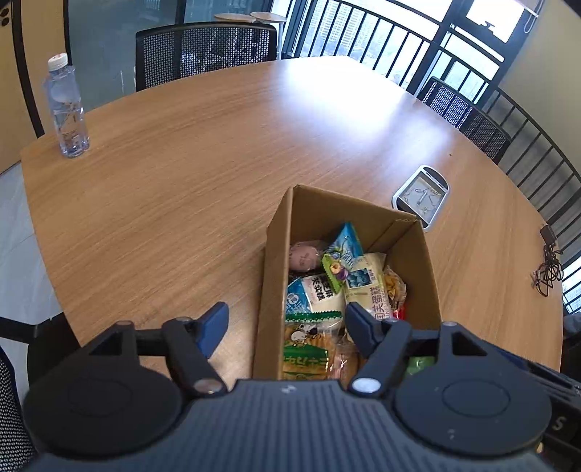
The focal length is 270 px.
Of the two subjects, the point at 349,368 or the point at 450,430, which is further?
the point at 349,368

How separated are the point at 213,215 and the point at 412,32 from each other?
1829mm

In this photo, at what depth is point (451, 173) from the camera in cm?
57.8

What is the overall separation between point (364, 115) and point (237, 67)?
1.178ft

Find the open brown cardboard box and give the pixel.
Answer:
(271,276)

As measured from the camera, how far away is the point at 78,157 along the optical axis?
0.328 meters

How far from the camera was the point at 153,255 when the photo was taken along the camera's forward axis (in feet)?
0.931

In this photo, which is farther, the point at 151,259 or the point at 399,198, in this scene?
the point at 399,198

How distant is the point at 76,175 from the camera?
312 mm

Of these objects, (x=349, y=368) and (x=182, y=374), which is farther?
(x=349, y=368)

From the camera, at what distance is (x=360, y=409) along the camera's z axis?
0.168ft

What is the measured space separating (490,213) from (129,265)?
74.9cm

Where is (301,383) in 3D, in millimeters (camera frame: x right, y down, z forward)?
(4, 35, 61)

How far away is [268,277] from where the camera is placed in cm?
25.0

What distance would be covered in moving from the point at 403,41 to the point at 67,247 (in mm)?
1982

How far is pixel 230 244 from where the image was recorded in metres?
0.318

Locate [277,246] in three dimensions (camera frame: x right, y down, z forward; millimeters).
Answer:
(-9, 2, 238)

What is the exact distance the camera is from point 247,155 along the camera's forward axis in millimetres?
414
